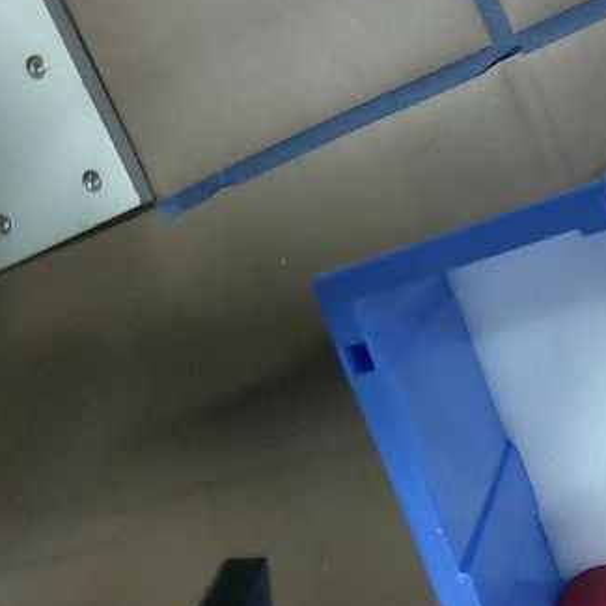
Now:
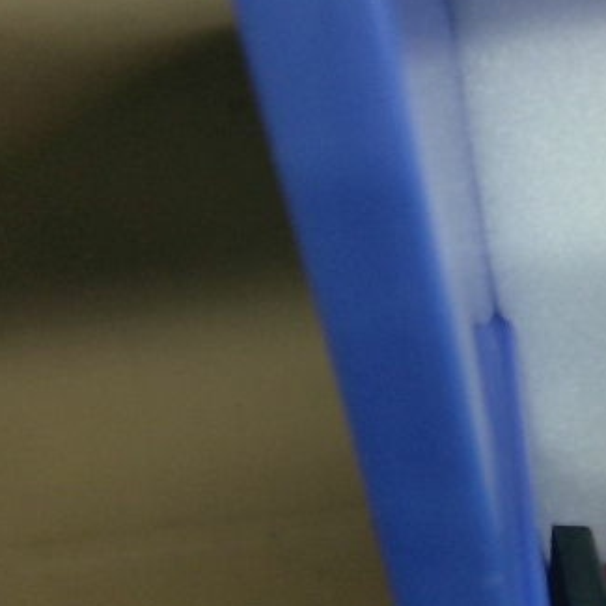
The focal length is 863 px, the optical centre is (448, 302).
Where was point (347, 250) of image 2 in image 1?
moved
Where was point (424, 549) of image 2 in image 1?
moved
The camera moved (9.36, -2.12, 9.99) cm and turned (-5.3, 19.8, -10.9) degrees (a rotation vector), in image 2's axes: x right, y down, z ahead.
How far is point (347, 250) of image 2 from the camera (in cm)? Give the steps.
In image 1: it moved, so can't triangulate
Depth by eye ≈ 8.0 cm
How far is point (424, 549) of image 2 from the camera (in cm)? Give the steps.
In image 1: it moved, so can't triangulate
Depth by eye ≈ 9.4 cm
